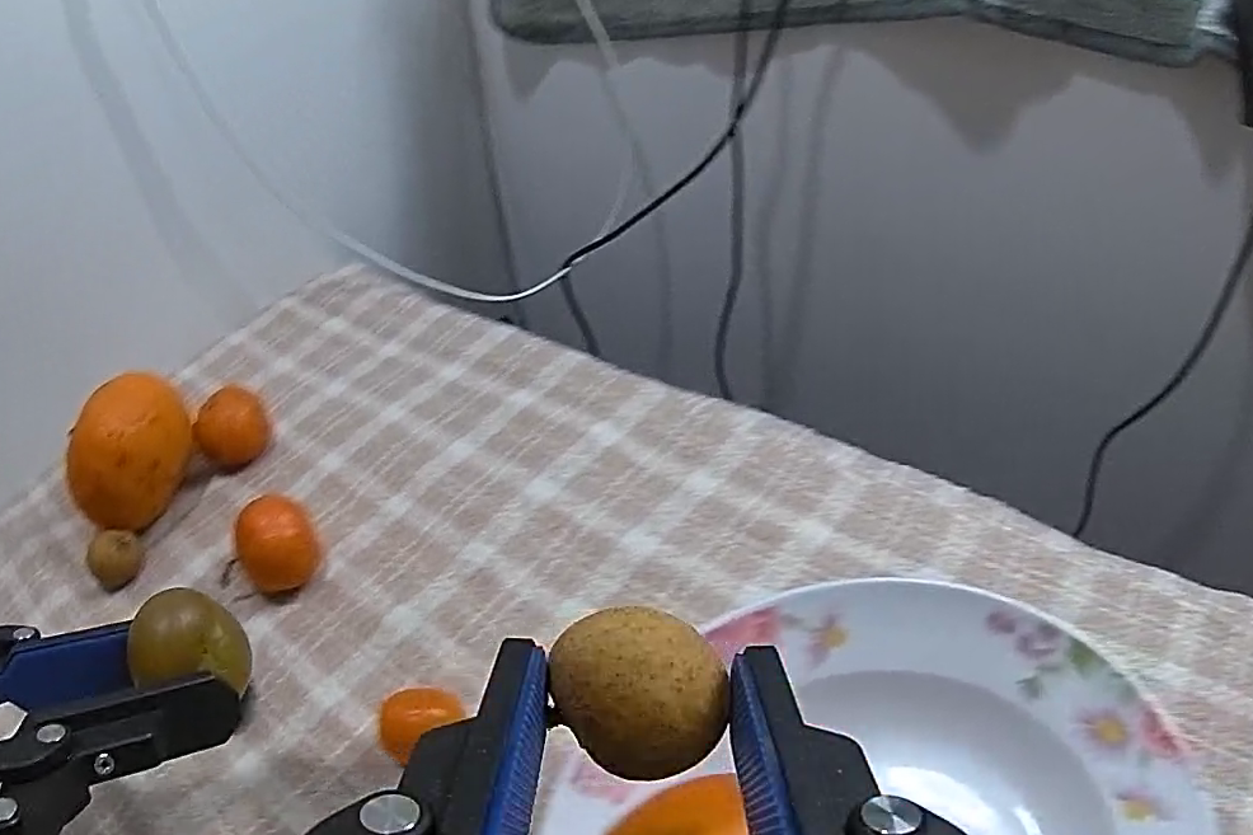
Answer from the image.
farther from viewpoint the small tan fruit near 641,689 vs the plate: The plate
